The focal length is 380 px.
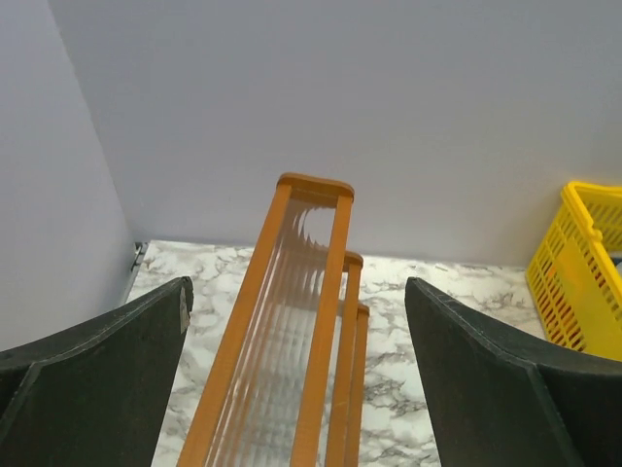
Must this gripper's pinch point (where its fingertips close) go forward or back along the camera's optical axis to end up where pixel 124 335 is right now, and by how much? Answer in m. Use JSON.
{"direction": "back", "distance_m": 0.051}

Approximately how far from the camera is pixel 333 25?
1.737ft

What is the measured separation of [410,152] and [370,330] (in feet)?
1.11

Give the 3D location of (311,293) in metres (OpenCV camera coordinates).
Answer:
(-0.002, 0.062, 0.429)

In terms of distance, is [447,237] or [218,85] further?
[447,237]

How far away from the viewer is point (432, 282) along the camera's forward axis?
0.82m

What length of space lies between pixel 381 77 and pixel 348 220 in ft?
0.80

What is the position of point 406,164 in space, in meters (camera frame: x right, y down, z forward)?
(0.170, -0.133, 0.694)

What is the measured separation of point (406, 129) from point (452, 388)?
23.63 inches

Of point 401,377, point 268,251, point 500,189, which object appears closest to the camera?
point 268,251

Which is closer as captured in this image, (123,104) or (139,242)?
(123,104)

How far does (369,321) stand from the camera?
739 mm

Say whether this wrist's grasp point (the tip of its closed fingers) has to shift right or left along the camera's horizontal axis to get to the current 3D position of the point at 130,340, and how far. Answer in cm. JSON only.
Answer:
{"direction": "left", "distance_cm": 4.3}

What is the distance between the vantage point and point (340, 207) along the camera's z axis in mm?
511

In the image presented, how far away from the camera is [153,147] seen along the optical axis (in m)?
0.67

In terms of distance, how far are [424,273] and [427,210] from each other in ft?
0.50

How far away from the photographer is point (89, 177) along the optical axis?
0.62m

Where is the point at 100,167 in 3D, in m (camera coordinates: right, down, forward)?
(-0.371, -0.123, 0.659)

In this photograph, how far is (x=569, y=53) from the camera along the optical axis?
1.822 ft

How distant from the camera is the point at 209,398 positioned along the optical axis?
1.068 ft

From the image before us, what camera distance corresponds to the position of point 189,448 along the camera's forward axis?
11.74 inches

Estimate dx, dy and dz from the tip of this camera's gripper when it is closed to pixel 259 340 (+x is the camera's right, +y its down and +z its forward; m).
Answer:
(-0.048, 0.082, 0.228)

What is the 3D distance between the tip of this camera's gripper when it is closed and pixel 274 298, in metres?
0.27

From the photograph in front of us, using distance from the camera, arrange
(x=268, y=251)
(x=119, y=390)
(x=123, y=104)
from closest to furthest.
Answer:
(x=119, y=390) < (x=268, y=251) < (x=123, y=104)

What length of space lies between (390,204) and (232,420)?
53.8 cm

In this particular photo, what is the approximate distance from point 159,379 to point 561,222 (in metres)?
0.82

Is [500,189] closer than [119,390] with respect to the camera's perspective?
No
